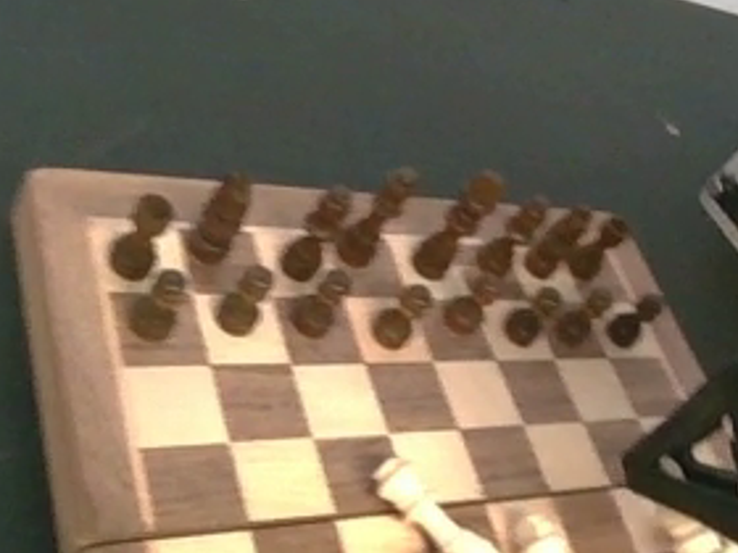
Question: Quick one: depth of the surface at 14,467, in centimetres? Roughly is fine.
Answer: 33

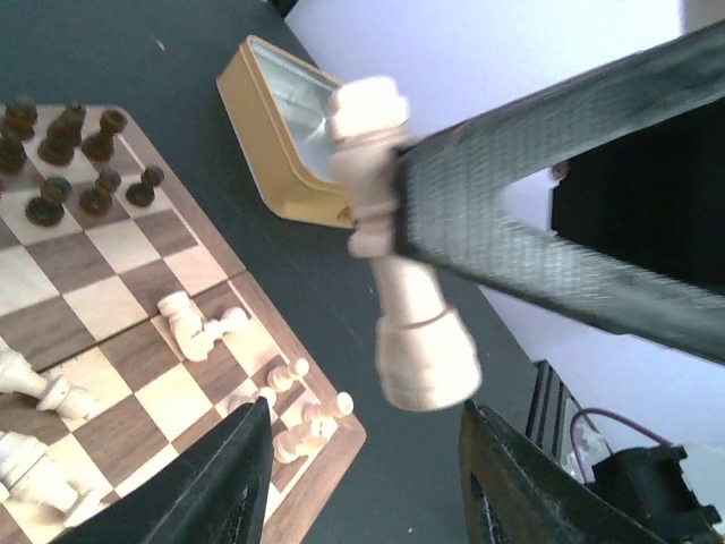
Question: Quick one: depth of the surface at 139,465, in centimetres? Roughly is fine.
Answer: 20

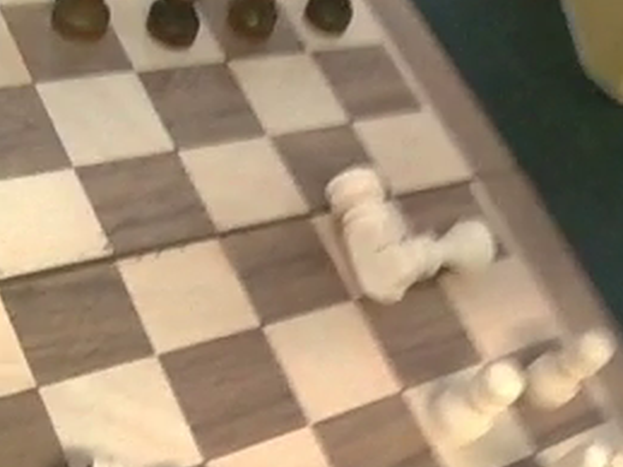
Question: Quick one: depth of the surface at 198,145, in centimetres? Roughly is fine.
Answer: 28

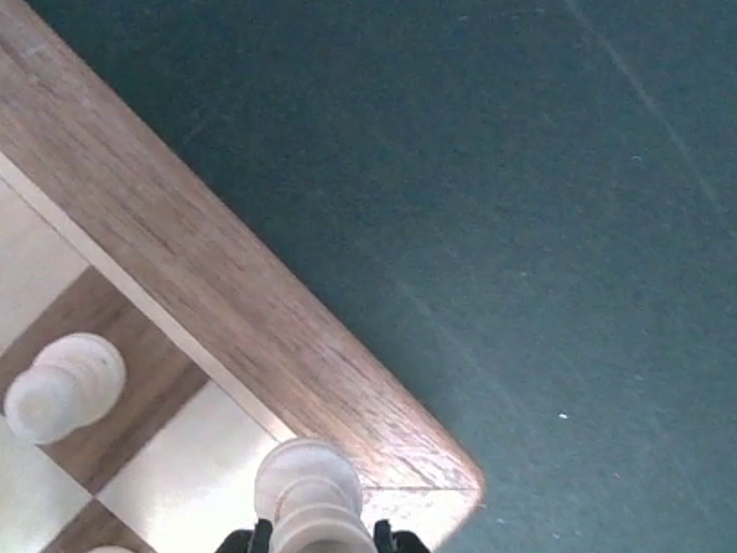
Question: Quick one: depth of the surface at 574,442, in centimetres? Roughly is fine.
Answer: 16

